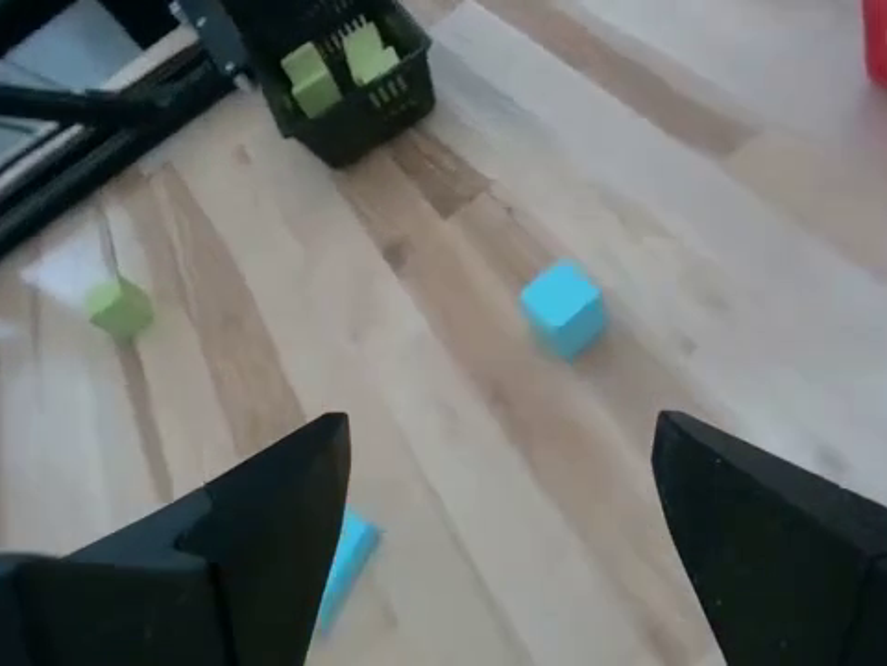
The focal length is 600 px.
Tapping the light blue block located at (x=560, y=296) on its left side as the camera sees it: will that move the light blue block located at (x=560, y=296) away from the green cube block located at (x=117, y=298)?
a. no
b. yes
b
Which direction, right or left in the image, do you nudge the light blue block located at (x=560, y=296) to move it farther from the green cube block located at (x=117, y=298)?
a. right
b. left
a
